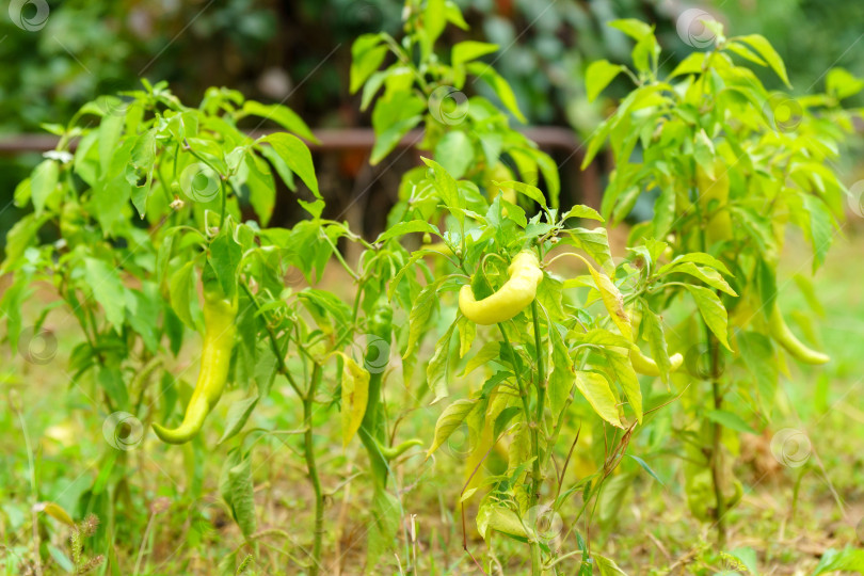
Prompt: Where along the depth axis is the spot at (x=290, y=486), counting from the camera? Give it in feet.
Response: 5.9 ft.

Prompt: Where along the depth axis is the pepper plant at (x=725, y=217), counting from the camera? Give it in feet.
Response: 4.7 ft.

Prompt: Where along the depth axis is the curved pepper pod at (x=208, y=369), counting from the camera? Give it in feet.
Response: 4.3 ft.

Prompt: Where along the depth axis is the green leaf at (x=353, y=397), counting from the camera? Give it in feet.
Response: 4.1 ft.

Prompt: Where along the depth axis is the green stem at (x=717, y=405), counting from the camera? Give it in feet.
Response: 4.9 ft.

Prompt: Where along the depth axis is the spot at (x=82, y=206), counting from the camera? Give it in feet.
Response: 5.0 ft.

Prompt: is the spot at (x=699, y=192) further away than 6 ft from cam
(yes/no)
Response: No.

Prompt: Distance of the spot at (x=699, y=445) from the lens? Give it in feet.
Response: 4.9 ft.

